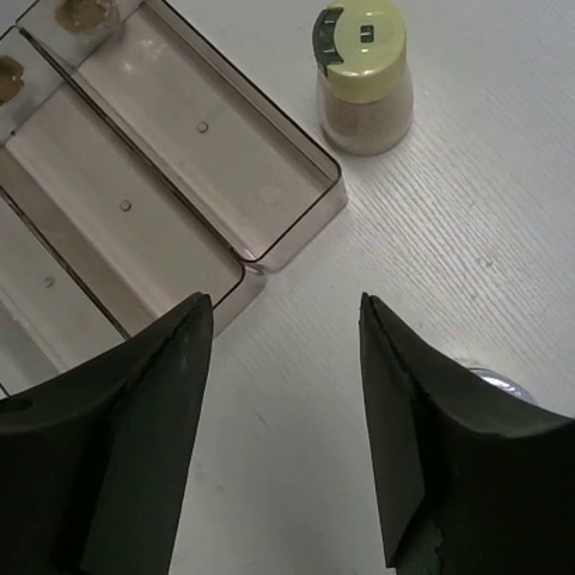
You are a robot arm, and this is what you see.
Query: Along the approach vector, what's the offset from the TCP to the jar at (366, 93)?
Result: 16.4 cm
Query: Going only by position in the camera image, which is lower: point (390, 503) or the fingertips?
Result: point (390, 503)
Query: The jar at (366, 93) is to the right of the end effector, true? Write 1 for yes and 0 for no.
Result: 1
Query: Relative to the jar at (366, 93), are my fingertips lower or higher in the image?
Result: lower
